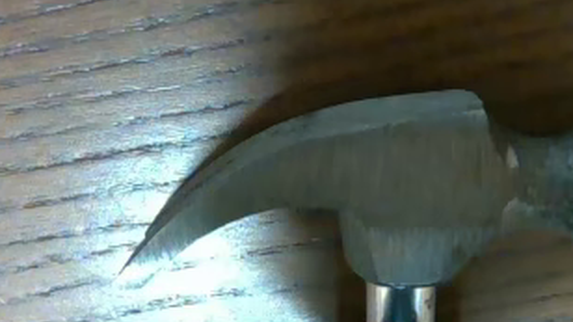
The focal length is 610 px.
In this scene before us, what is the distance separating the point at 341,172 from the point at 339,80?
0.01 m

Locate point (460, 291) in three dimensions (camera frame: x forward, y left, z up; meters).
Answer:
(0.087, -0.026, -0.020)

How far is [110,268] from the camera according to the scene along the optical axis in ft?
0.31

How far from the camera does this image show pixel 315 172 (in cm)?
7.6

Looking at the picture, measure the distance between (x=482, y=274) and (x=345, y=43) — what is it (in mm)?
39

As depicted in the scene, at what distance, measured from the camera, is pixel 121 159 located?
87 mm

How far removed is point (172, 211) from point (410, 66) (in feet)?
0.13

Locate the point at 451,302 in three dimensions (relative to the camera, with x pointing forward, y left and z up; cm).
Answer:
(8.8, -2.5, -2.1)

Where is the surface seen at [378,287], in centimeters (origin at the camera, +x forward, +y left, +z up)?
(7.9, -1.2, -1.7)

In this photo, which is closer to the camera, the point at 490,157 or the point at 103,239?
the point at 490,157

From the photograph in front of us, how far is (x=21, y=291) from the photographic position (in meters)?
0.10

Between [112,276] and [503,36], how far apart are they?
0.07m

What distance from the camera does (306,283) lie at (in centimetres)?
9.1

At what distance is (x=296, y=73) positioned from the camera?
79 millimetres

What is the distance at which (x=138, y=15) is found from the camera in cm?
8.0

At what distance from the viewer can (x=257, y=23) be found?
7.7 cm

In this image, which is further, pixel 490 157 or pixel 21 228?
pixel 21 228

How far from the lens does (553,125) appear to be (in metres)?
0.08

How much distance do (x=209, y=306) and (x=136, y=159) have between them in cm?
2.5
